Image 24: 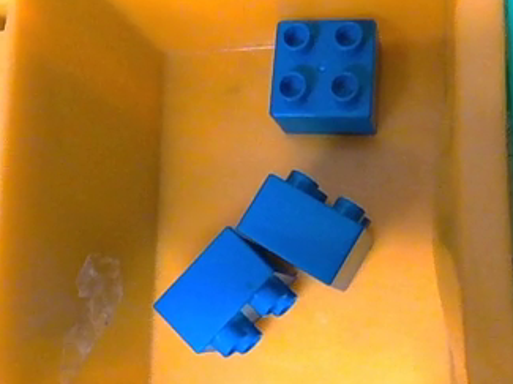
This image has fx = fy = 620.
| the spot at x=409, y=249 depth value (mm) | 191 |
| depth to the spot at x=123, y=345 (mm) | 191 |
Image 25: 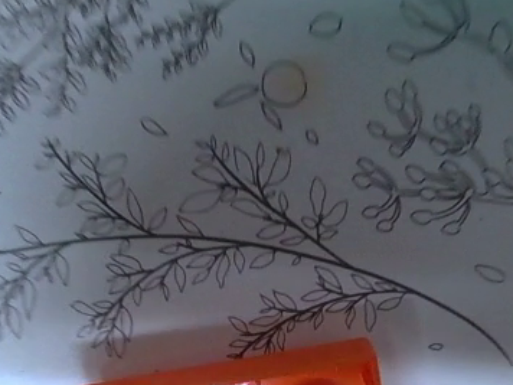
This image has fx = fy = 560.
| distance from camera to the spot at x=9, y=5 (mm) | 115 |
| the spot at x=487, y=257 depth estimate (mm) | 117 |
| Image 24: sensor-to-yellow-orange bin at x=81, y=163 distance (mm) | 176 |
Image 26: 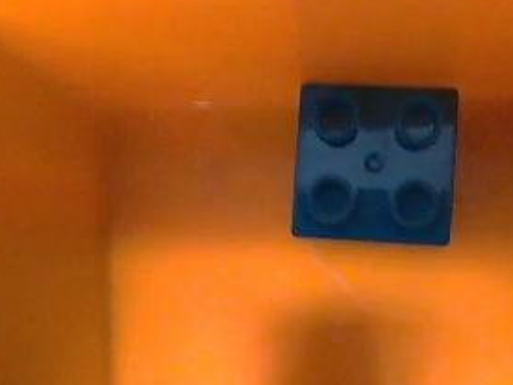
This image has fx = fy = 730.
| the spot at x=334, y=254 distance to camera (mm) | 163 |
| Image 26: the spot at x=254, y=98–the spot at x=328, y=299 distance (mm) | 47 |
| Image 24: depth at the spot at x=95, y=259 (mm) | 179 |
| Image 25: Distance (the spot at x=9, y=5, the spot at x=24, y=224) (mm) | 44 |
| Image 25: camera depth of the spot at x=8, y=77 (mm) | 117 |
